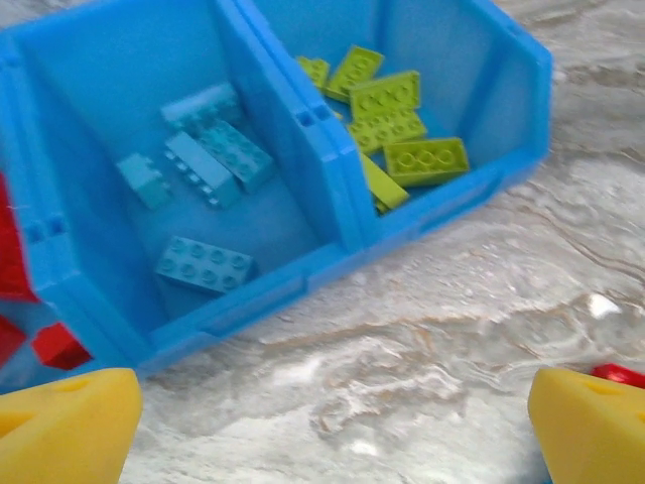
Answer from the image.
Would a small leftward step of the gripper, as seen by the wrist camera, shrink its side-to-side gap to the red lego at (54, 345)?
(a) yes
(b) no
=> (a)
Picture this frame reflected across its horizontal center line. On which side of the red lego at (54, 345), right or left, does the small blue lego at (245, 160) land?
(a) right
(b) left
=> (a)
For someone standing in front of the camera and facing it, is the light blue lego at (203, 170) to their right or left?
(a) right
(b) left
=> (a)
